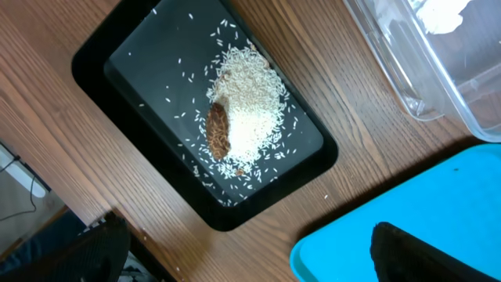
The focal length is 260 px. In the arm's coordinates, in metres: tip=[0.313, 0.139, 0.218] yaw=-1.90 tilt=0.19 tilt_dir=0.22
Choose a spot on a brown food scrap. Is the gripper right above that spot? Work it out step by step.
Brown food scrap: pixel (218, 126)
Spot straight below the gripper: (269, 117)
Offset right in the image ~ -0.057 m
Offset up in the image ~ -0.009 m
Image right, in the arm's axes = (cos(yaw), sin(yaw)) = (cos(-1.90), sin(-1.90)) = (-0.323, -0.946)
Image up, in the arm's axes = (-sin(yaw), cos(yaw)) = (0.946, -0.323)
Move = offset right * image right + offset up * image up = -0.057 * (-0.323, -0.946) + (-0.009) * (0.946, -0.323) = (0.010, 0.057) m
New position = tip + move = (0.313, 0.139) + (0.010, 0.057) = (0.323, 0.196) m
Length of the move = sqrt(0.010**2 + 0.057**2) = 0.058 m
Lined up (within 0.02 m)? 0.058 >= 0.02, so no
